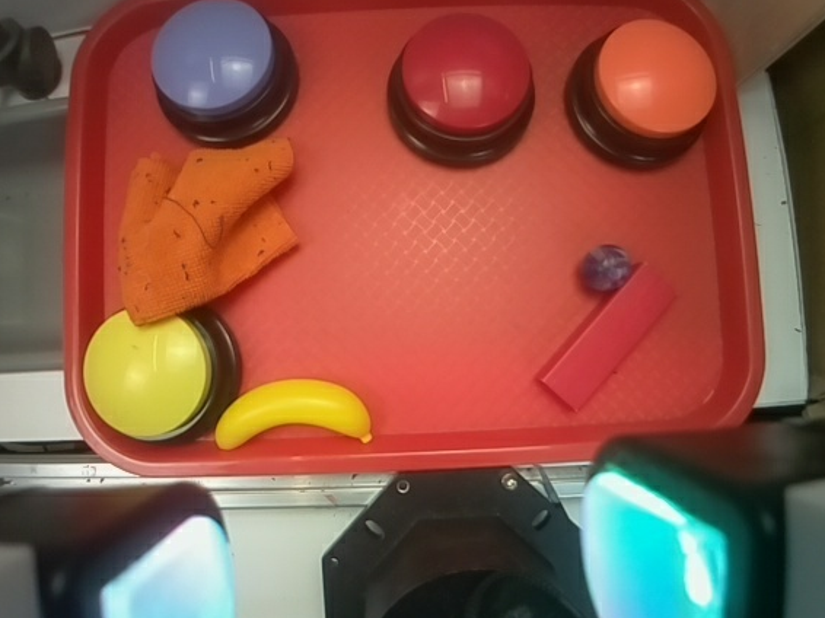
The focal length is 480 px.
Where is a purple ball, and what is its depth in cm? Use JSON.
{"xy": [605, 267], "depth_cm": 25.9}
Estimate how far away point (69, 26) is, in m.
0.294
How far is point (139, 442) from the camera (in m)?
0.278
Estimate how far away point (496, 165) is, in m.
0.286
